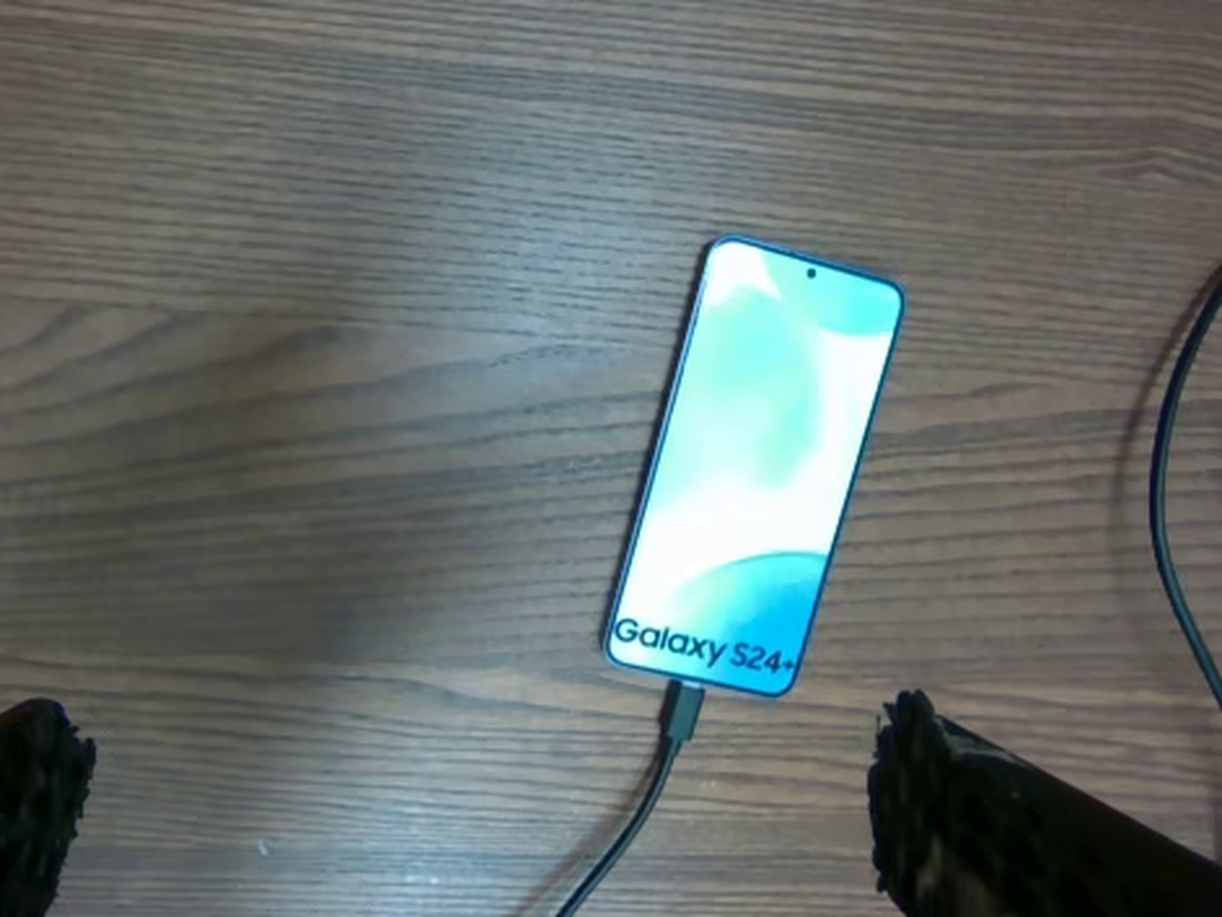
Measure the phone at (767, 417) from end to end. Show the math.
Physical size: about 15.8 cm
Opposite edges: (696, 679), (811, 257)
Size in pixels = sqrt((811 - 696)^2 + (679 - 257)^2) = 437 px
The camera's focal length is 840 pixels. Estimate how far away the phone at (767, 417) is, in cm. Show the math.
Distance from the camera = focal length * physical size / size in pixels = 840 * 15.8 / 437 = 30.4 cm
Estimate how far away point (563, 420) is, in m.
0.30
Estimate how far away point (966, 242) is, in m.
0.31
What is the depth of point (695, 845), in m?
0.33
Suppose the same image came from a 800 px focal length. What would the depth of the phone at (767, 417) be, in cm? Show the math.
Distance from the camera = focal length * physical size / size in pixels = 800 * 15.8 / 437 = 28.9 cm
